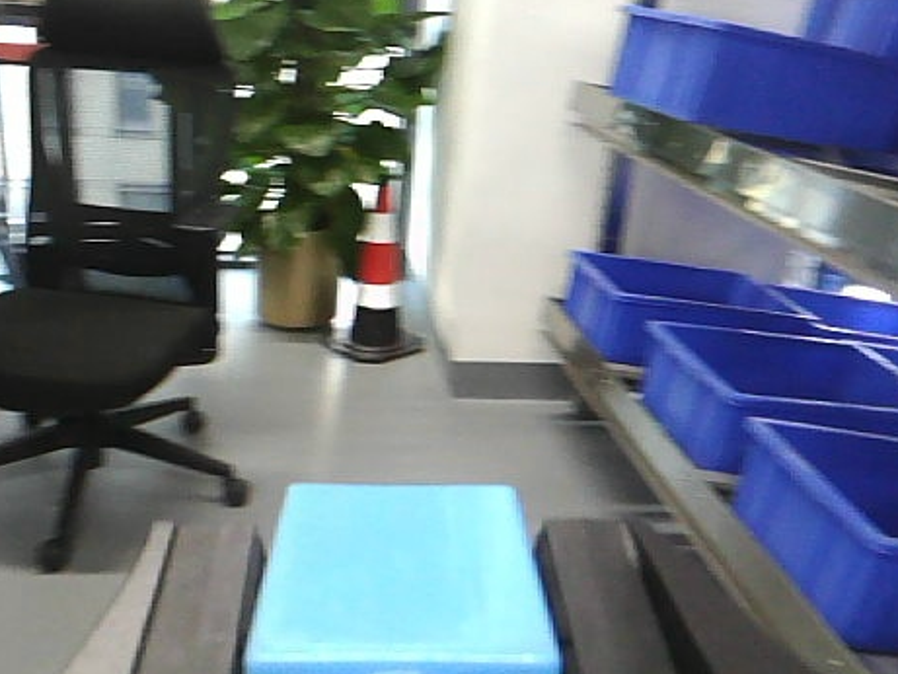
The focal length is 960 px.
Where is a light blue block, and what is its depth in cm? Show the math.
Pixel: (402, 597)
Edges: (246, 655), (558, 657)
Size in pixels = sqrt((558 - 246)^2 + (657 - 655)^2) = 312 px
Physical size ≈ 2.9 cm
Distance = focal length * physical size / size in pixels = 960 * 2.9 / 312 = 8.9 cm
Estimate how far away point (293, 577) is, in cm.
10.2
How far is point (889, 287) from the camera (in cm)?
109.3
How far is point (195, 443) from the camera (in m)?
2.300
